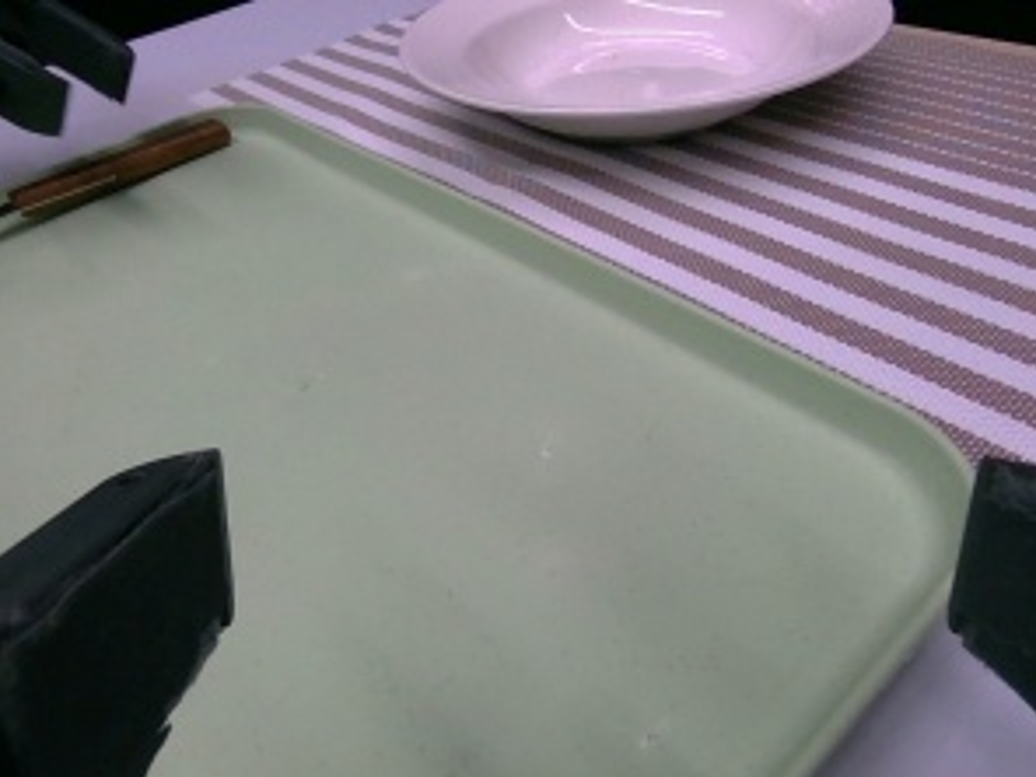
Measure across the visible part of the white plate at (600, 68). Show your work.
Real size ≈ 16.6 cm
Edges: (411, 70), (834, 70)
Size in pixels = 834 - 411 = 423 px
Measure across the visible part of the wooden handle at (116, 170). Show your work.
Real size ≈ 9.7 cm
Edges: (17, 209), (226, 127)
Size in pixels = √((226 - 17)² + (209 - 127)²) = 225 px
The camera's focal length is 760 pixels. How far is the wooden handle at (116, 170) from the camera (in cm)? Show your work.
Distance from the camera = focal length · real size / size in pixels = 760 · 9.7 / 225 = 32.8 cm
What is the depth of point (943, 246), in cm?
24.7
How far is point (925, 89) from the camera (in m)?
0.332
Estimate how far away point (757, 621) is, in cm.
15.6
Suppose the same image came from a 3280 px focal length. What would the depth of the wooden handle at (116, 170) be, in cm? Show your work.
Distance from the camera = focal length · real size / size in pixels = 3280 · 9.7 / 225 = 141.4 cm
